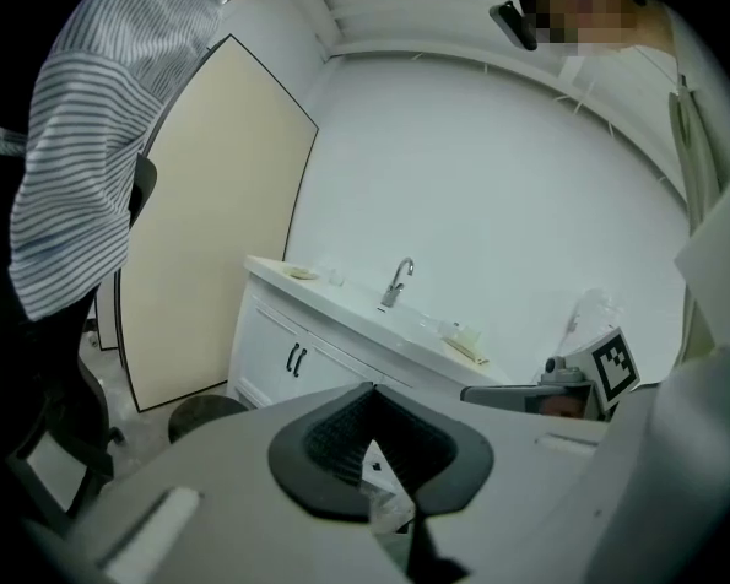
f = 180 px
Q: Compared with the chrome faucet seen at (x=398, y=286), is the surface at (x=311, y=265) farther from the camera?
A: Yes
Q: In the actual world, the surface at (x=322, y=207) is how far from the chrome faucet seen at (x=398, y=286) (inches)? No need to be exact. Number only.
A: 27
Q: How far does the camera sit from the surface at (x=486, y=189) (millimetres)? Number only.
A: 787
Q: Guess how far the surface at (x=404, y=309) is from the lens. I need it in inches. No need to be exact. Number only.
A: 36
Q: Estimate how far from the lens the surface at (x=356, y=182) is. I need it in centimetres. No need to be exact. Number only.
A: 101
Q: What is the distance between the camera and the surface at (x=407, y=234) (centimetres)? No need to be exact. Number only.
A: 92
